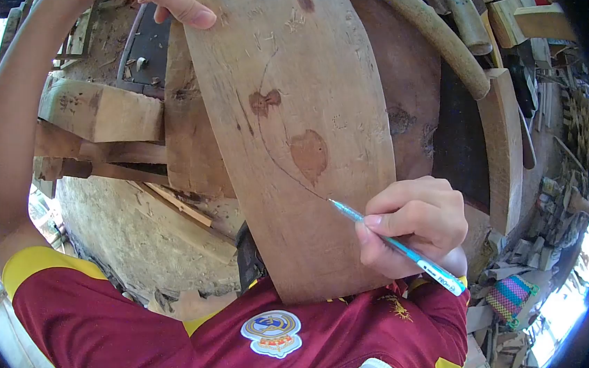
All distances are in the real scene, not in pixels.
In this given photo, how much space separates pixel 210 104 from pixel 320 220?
5.25 inches

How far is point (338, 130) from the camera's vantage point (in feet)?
0.52

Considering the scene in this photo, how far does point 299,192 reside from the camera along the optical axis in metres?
0.18

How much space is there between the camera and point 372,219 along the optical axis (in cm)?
15.0

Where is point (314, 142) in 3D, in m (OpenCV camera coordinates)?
(0.015, -0.032, 0.163)

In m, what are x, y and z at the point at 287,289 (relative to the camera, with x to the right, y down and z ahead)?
(-0.007, 0.119, 0.220)

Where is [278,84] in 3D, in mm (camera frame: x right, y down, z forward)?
(-11, -73, 145)

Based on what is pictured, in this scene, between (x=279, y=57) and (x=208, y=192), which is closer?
(x=279, y=57)

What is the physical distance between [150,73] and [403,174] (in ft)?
0.90

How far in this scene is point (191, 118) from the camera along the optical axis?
0.16 metres

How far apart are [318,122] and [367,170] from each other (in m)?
0.06

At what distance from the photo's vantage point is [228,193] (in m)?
0.19

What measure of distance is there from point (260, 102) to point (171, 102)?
84mm

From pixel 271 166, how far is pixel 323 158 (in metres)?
0.04

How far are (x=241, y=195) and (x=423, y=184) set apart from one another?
14.6cm

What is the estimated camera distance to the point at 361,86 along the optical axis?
0.15 metres

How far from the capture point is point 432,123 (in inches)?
6.59

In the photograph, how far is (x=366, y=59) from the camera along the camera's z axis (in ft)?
0.45

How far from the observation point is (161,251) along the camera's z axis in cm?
102.3
